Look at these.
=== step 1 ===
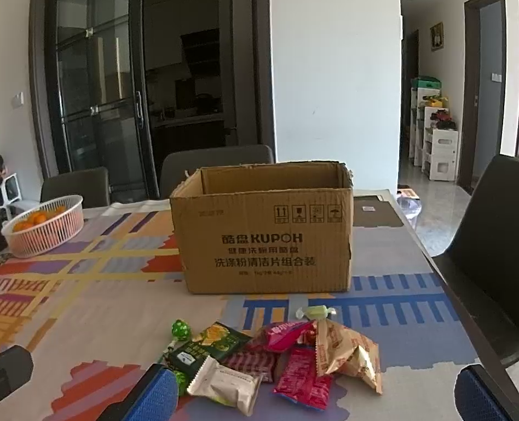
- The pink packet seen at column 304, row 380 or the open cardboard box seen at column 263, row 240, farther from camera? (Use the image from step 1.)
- the open cardboard box
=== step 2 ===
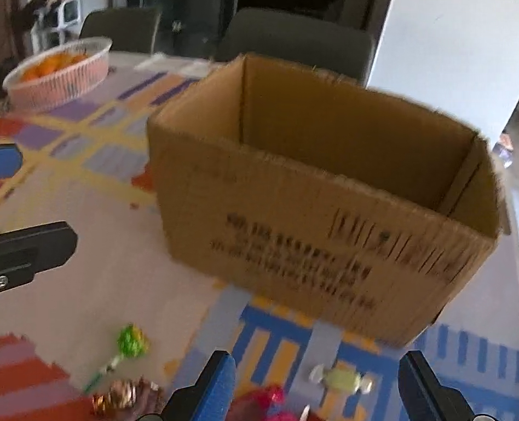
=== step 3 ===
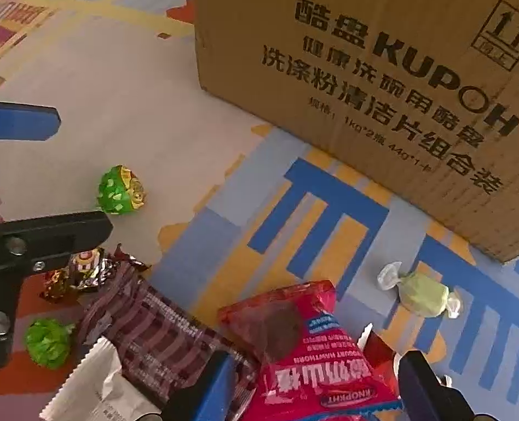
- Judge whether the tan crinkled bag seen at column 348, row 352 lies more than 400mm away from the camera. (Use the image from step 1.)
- no
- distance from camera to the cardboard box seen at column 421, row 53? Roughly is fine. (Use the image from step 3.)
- approx. 108mm
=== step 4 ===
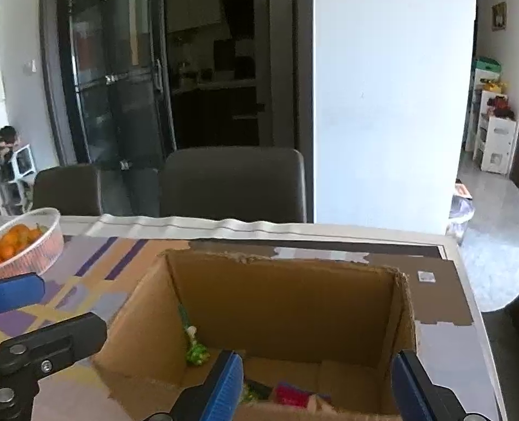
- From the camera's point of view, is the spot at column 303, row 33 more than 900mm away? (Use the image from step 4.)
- yes
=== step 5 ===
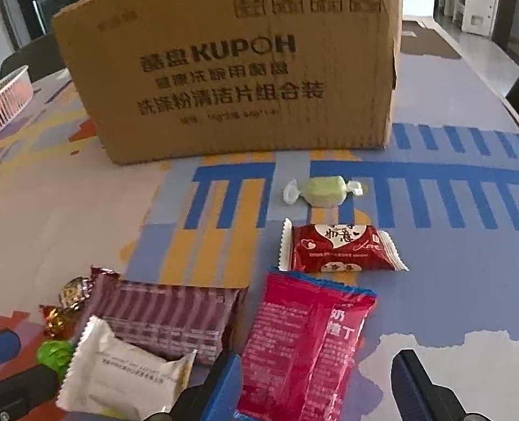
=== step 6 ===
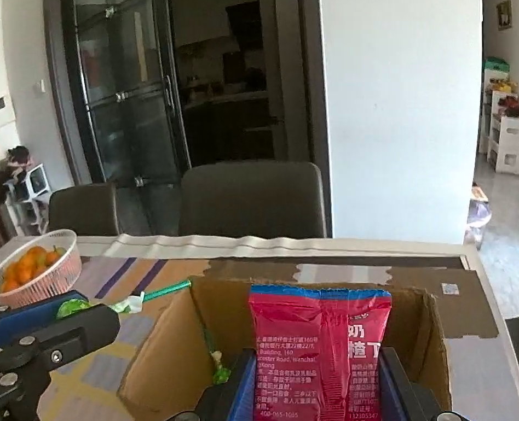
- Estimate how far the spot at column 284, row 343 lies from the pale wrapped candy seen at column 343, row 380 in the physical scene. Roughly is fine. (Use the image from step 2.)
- approx. 57mm
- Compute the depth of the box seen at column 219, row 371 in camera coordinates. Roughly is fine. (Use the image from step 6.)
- approx. 348mm
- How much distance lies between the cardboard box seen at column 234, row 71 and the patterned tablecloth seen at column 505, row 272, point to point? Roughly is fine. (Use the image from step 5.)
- approx. 204mm
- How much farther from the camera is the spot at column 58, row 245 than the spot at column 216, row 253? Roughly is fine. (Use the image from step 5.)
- approx. 38mm
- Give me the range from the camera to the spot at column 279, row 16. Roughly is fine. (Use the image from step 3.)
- approx. 136mm
